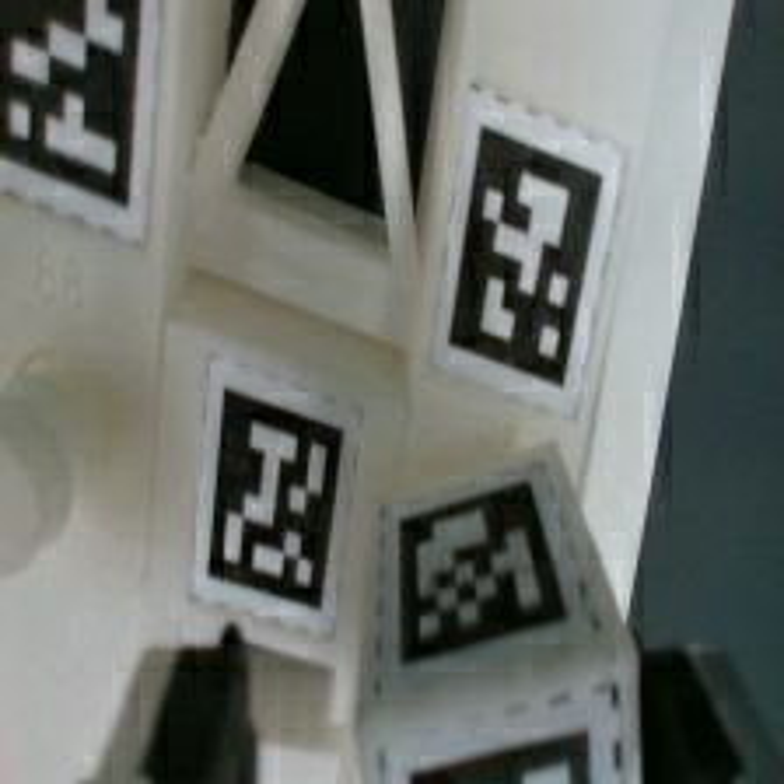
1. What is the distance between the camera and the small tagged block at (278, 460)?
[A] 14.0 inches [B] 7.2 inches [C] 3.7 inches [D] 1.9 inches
[C]
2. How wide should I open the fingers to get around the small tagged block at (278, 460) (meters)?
0.025 meters
